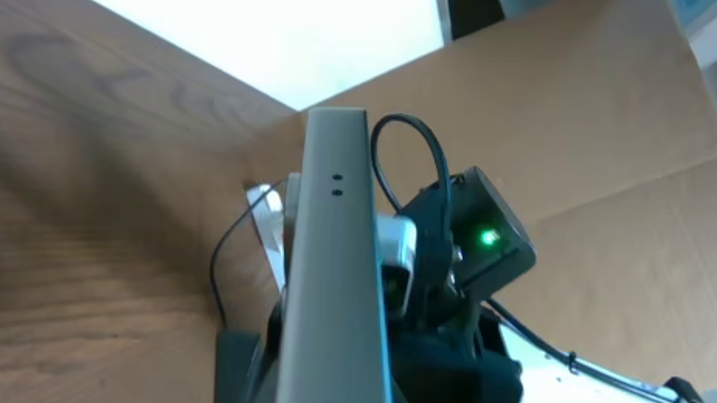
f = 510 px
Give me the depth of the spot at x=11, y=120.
Relative to the camera, the spot at x=11, y=120 sits at a depth of 36.8cm.
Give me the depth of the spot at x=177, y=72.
Relative to the camera, the spot at x=177, y=72 sits at a depth of 67.4cm.
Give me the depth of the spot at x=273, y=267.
Relative to the camera, the spot at x=273, y=267 sits at a depth of 72.9cm.
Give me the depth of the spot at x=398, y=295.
Relative to the camera, the spot at x=398, y=295 sits at a depth of 20.5cm.
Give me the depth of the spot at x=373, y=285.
Relative to the camera, the spot at x=373, y=285 sits at a depth of 8.0cm.
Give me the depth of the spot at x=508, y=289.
Relative to the camera, the spot at x=508, y=289 sits at a depth of 104.5cm.
